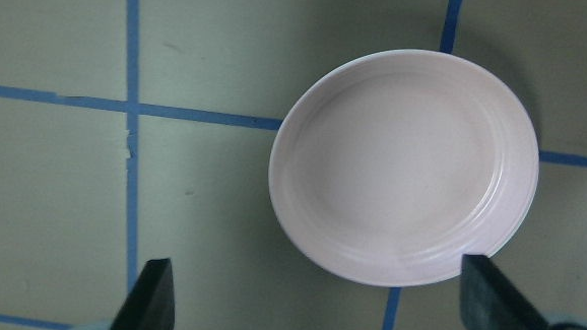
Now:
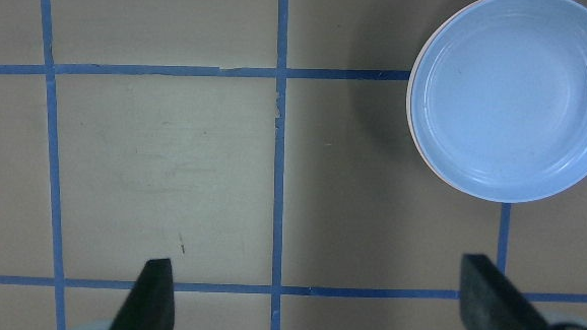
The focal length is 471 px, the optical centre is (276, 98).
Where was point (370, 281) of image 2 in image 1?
out of view
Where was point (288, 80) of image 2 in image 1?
[142, 118]
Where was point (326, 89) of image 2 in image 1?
[187, 133]
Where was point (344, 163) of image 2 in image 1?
[207, 218]
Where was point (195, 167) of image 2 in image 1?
[32, 204]
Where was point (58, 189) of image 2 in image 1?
out of view
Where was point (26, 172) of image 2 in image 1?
out of view
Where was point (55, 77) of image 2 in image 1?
out of view
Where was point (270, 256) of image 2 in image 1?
[121, 305]
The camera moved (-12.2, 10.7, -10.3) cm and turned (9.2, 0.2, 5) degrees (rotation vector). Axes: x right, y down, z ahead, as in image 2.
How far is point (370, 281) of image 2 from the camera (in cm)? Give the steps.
Match in image 1: out of view, so can't triangulate
Estimated depth ~ 51.3 cm
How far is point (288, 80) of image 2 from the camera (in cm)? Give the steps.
Match in image 1: (142, 118)
Lens distortion: small
Corrected for the turn = (142, 118) rotated by (-9.2, -0.2, -5) degrees = (143, 207)
Shift in x = 143 - 288 = -145 px
Pixels from centre = 143 - 276 = -133 px
Depth = (focal length * move right - pixels from centre * move ahead) / shift = (471 * (-12.2) - (-133) * (-10.3)) / (-145) = (-5746.2 - 1369.9) / (-145) = -7116.1 / (-145) = 49.1 cm
